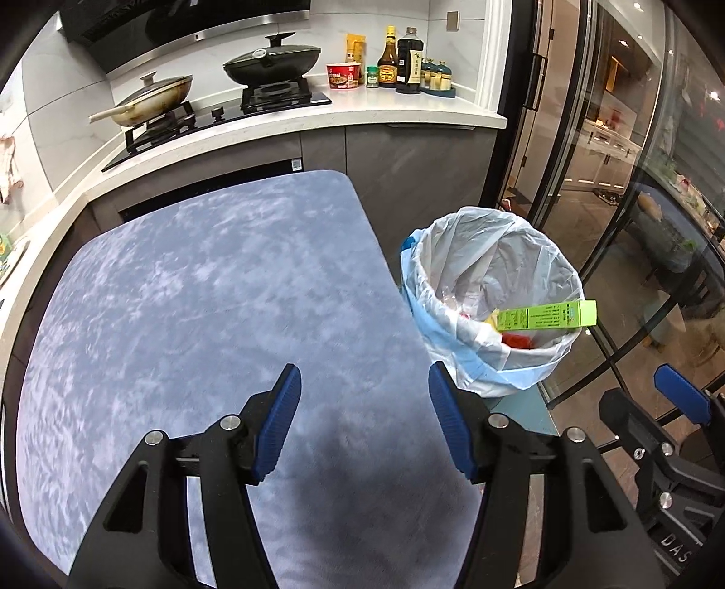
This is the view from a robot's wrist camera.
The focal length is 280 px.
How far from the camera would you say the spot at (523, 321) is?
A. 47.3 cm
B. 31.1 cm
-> B. 31.1 cm
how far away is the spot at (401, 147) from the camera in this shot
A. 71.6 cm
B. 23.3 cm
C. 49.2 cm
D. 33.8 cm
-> A. 71.6 cm
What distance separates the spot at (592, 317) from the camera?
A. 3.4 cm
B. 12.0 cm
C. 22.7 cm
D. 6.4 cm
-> C. 22.7 cm
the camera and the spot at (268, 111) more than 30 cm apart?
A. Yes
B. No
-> A. Yes
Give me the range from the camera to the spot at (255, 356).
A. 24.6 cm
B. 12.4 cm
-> A. 24.6 cm
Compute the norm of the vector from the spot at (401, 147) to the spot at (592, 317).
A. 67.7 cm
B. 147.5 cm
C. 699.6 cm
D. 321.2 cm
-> A. 67.7 cm
